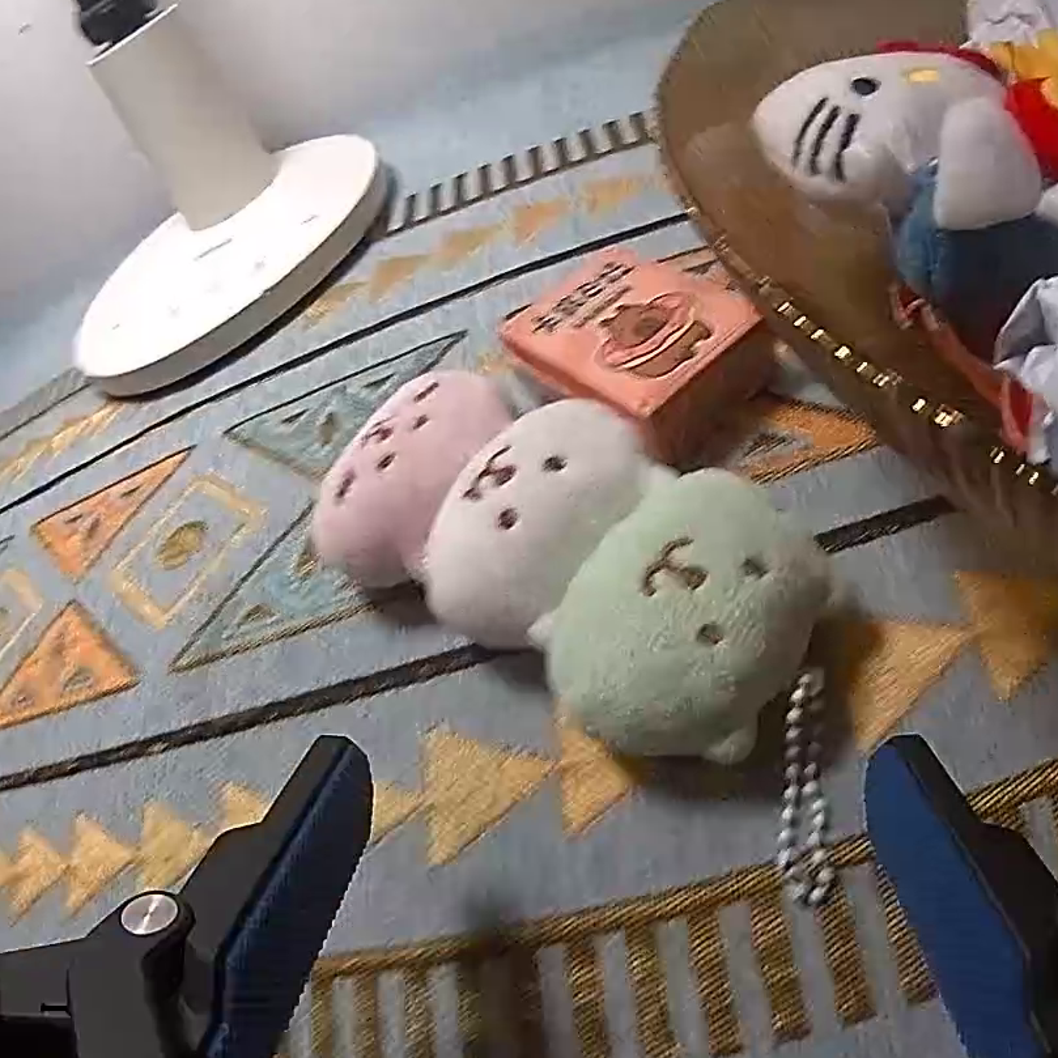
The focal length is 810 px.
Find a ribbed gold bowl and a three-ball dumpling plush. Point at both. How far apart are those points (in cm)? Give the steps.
Ribbed gold bowl: at (818, 272), depth ~ 15.5 cm
Three-ball dumpling plush: at (527, 509), depth ~ 13.8 cm
Gap in the image plane ~ 7.5 cm
Depth gap = 15.5 - 13.8 = 1.7 cm
Distance = sqrt(gap in the image plane**2 + depth gap**2) = sqrt(7.5**2 + 1.7**2) = 7.7 cm
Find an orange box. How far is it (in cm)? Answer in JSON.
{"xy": [658, 343], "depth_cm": 17.0}
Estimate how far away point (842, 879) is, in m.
0.116
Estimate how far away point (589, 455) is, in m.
0.143
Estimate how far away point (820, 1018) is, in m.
0.104
